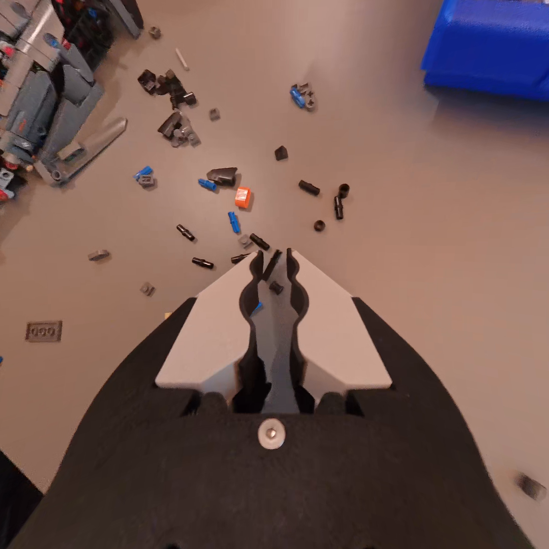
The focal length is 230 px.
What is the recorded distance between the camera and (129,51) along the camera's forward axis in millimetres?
220

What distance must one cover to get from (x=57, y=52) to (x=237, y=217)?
0.19 metres

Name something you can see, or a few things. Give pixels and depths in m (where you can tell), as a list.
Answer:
- blue bin (490, 44): 0.117 m
- thin black pin (272, 264): 0.165 m
- blue pin (258, 308)
- small black bush (275, 287): 0.158 m
- car (44, 104): 0.192 m
- orange brick (243, 196): 0.169 m

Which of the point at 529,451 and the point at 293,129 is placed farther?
the point at 293,129

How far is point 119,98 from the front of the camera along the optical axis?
21.4 centimetres

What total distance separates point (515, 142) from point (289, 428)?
0.22 m

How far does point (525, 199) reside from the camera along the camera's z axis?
14.3 cm

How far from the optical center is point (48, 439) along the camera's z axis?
0.18 metres

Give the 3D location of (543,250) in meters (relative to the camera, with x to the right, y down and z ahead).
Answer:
(0.160, -0.014, 0.138)

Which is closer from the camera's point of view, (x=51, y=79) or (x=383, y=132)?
(x=383, y=132)

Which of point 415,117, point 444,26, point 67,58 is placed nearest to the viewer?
point 444,26

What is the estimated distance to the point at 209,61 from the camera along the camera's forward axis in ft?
0.66

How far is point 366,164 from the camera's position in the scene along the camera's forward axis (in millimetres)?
164

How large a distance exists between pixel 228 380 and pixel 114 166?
0.741 feet

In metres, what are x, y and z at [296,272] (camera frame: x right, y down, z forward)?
(0.011, -0.001, 0.113)

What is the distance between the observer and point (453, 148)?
155 mm

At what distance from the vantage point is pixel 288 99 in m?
0.18

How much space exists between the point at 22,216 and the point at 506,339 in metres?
0.39
